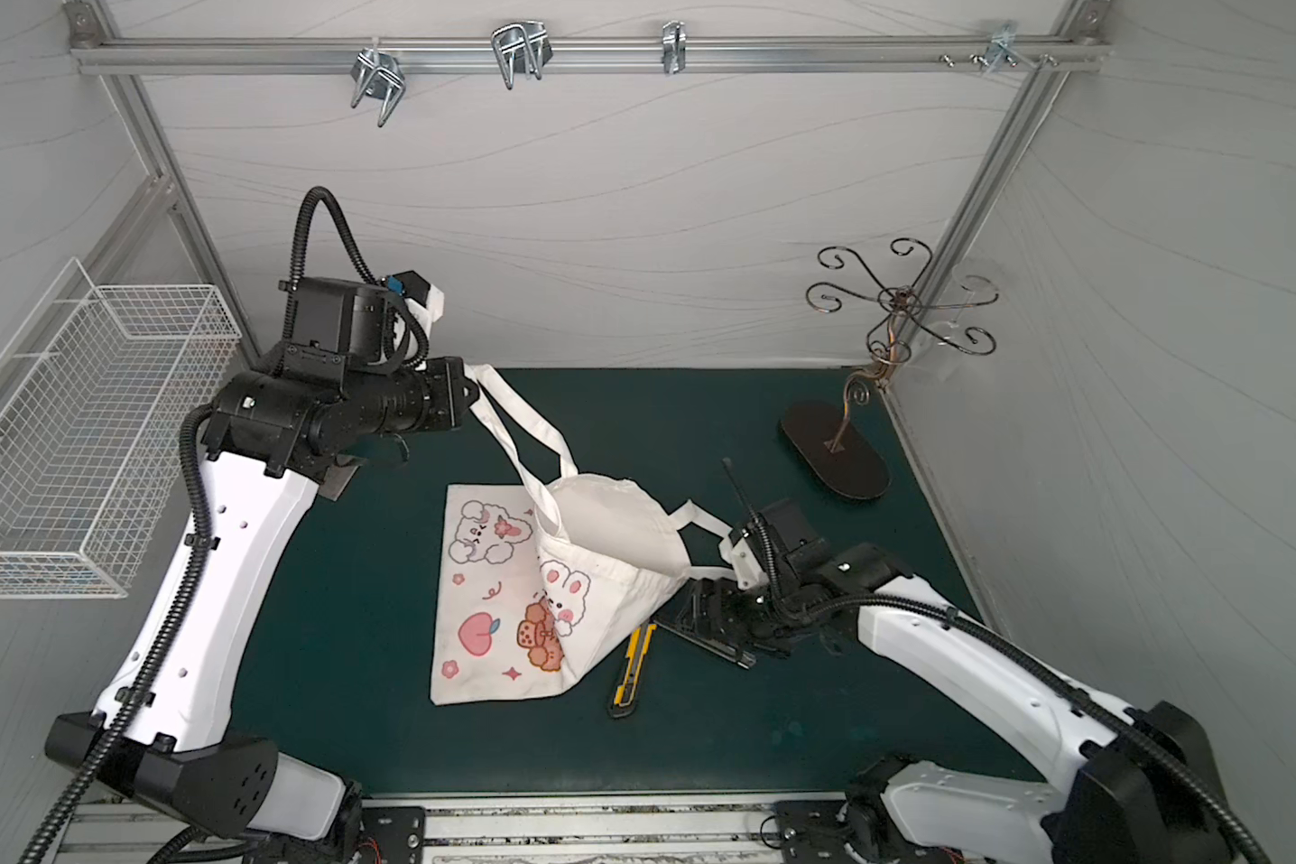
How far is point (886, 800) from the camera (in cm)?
64.0
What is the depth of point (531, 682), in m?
0.860
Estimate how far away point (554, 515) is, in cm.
77.9
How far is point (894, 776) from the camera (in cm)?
65.9
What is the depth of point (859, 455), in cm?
110.3
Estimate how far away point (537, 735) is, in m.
0.832
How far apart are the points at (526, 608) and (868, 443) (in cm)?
64.2
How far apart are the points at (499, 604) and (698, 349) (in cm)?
62.0
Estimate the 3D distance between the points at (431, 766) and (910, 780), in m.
0.549
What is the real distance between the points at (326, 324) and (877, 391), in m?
1.085
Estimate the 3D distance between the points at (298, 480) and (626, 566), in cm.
47.6
